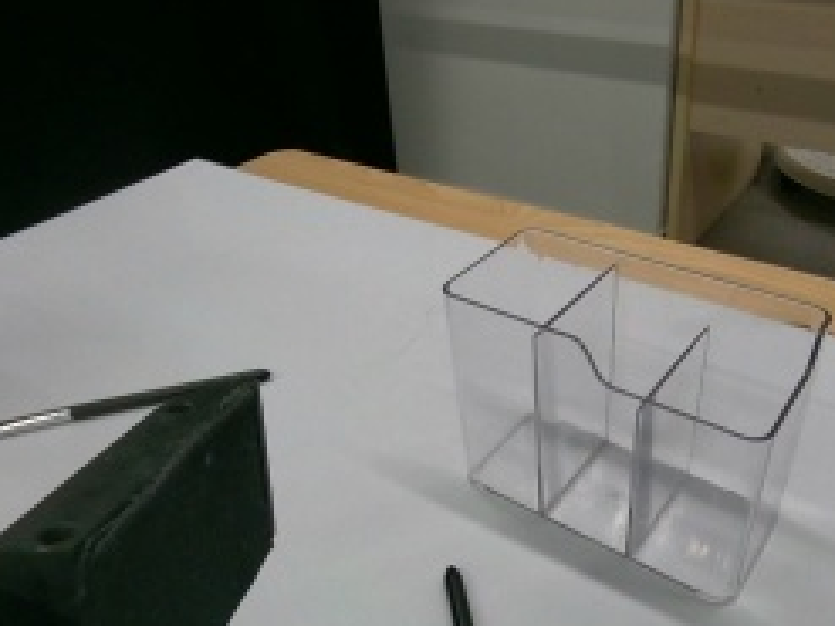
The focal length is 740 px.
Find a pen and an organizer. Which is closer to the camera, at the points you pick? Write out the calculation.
Pen: at (38, 421), depth: about 37.5 cm
Organizer: at (633, 360), depth: about 31.0 cm
Depths: 31.0 < 37.5
Closer to the camera: organizer
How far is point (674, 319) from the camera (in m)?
0.29
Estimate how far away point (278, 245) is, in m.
0.53
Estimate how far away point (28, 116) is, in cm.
108.4
